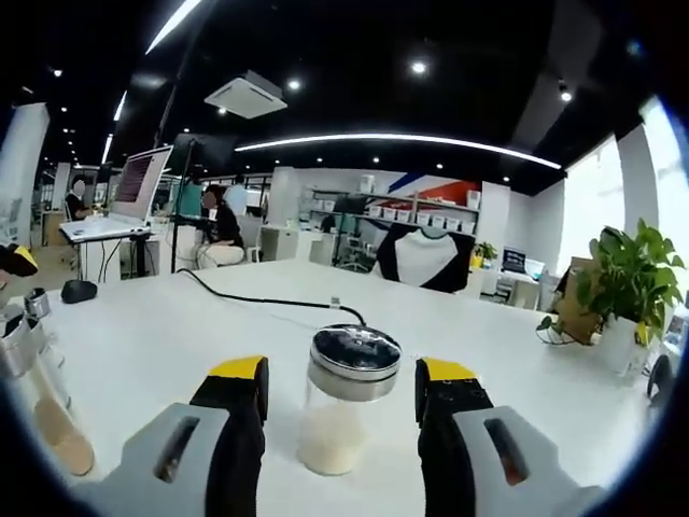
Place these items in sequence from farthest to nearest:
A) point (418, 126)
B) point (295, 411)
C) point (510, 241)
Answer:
point (510, 241) > point (418, 126) > point (295, 411)

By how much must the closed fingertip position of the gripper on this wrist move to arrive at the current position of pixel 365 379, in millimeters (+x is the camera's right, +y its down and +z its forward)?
(1, 6, -24)

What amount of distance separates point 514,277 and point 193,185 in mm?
3280

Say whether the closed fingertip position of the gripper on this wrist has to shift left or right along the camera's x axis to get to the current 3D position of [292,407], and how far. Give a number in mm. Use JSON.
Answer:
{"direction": "left", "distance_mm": 63}

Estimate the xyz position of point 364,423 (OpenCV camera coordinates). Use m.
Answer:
(0.014, 0.103, 0.114)

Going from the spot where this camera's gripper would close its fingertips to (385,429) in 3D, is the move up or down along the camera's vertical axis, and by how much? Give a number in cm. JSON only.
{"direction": "down", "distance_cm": 11.9}

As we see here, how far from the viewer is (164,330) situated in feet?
0.860

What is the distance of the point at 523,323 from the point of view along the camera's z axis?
1.743ft

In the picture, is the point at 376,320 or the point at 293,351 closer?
the point at 293,351

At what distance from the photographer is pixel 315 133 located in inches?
164.66

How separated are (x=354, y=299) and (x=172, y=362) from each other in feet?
1.557

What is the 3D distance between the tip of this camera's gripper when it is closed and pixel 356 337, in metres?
0.010

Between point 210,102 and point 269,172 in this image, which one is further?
point 269,172

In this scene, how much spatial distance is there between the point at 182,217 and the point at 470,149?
468.0cm

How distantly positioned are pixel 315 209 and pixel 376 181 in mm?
1576

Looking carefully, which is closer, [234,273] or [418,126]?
[234,273]

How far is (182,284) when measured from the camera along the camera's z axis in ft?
1.511

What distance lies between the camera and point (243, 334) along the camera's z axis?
32.7 centimetres

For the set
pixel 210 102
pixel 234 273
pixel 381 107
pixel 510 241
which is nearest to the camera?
pixel 234 273

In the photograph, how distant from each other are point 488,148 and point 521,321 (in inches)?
131.21

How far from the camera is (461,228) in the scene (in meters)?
4.234

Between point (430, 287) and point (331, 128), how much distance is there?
4.068 m

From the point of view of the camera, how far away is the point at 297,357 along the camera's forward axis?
299 mm

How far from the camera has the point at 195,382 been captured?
18.9 centimetres

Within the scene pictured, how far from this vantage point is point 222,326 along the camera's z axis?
0.330 m

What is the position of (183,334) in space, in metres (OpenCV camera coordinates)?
(-0.240, 0.116, 0.272)

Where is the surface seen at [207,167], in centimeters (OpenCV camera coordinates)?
(-110.1, -74.4, 153.2)
